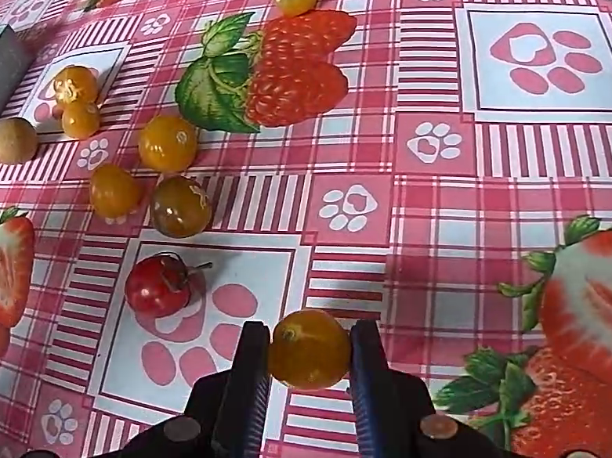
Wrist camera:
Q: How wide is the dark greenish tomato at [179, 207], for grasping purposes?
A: 0.022m
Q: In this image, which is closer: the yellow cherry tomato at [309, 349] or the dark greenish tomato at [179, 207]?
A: The yellow cherry tomato
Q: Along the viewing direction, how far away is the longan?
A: 0.211m
